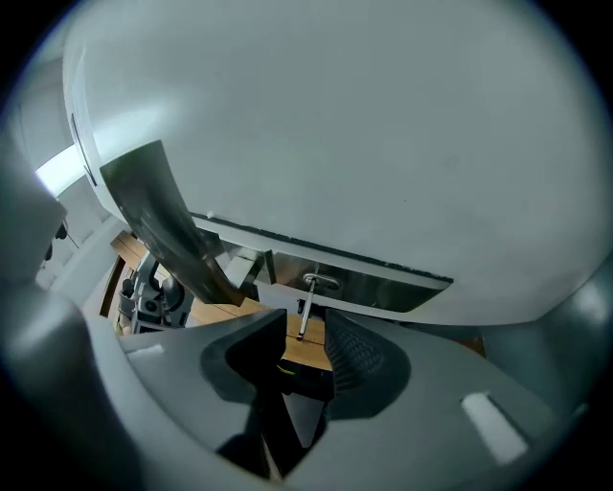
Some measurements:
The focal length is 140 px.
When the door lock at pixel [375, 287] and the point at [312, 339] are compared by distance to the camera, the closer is the door lock at pixel [375, 287].
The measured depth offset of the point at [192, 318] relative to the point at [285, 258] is 305 mm.
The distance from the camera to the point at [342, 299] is 154 mm.
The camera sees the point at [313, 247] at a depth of 117 mm.
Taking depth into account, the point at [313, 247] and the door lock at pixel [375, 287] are 68 mm apart.
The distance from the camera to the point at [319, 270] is 125 mm.
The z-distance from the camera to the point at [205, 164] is 87 mm.
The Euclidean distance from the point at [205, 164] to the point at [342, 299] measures 180 mm.
